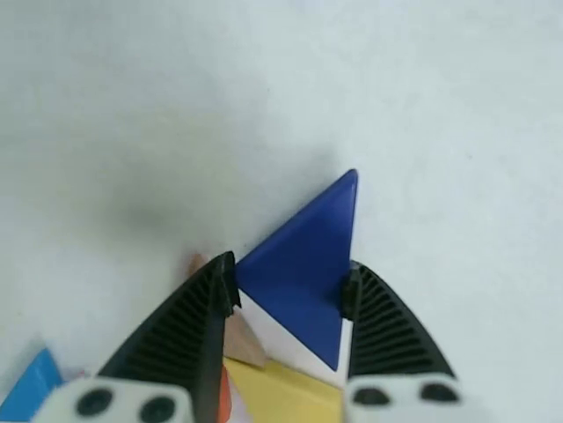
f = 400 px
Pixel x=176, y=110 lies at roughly 10.5 cm from the camera.
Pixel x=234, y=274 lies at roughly 11.6 cm from the camera.
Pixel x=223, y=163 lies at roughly 11.1 cm from the camera.
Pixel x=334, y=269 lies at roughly 11.5 cm from the camera.
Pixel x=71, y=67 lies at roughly 10.2 cm from the camera.
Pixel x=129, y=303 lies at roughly 13.9 cm from the camera.
